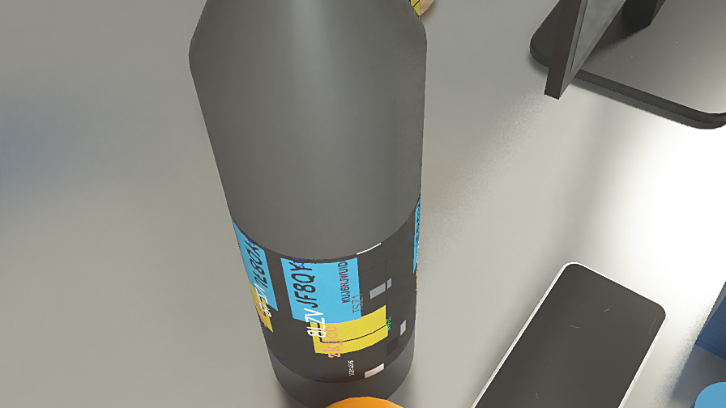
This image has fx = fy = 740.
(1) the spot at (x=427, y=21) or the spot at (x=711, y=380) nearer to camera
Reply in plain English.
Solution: The spot at (x=711, y=380) is nearer.
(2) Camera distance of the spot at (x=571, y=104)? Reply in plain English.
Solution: 58.2 centimetres, roughly.
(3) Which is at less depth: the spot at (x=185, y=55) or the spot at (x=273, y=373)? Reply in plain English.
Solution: The nearer one is the spot at (x=273, y=373).
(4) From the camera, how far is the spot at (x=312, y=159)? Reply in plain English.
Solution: The spot at (x=312, y=159) sits about 26.1 centimetres away.
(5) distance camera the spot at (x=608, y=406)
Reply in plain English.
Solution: Approximately 41.7 centimetres.
